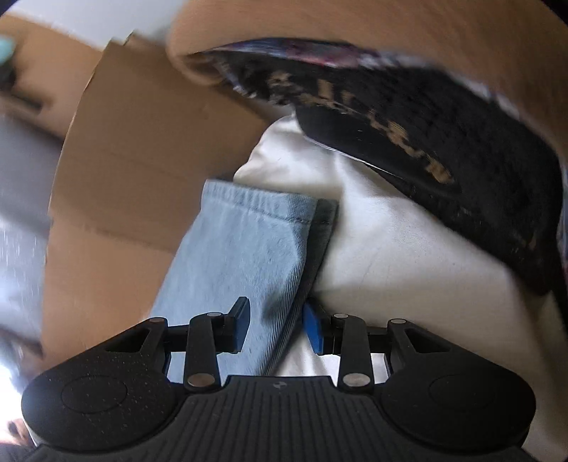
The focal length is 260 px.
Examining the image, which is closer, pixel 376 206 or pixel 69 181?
pixel 376 206

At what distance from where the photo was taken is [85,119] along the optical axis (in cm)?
20.5

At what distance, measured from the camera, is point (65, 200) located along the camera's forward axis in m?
0.27

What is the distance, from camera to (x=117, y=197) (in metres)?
0.30

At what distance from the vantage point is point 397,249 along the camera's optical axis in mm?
122

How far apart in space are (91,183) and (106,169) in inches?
1.31

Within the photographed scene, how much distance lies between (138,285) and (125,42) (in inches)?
16.29

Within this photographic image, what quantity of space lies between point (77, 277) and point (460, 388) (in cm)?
54.6

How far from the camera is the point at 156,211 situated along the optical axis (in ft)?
1.12

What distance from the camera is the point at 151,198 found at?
1.060 ft

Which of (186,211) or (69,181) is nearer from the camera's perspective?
(69,181)

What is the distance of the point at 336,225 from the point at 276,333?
0.07m

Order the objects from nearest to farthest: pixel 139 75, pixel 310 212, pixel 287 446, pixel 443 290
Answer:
pixel 287 446 → pixel 443 290 → pixel 310 212 → pixel 139 75

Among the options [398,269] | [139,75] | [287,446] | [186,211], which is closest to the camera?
[287,446]

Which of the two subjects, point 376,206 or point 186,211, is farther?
point 186,211

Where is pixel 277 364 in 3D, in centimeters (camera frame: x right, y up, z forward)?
(-0.5, -7.2, 14.3)

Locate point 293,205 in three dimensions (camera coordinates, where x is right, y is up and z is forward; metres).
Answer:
(0.004, 0.020, 0.147)

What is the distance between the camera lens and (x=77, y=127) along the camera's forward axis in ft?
0.68

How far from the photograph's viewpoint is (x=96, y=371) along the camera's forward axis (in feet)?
0.16

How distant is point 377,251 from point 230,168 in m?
0.24

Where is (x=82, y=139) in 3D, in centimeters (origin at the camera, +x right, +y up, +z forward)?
(-23.6, 11.8, 22.1)

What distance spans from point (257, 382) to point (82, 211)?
1.260 feet

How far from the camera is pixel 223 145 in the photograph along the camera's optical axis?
293 mm
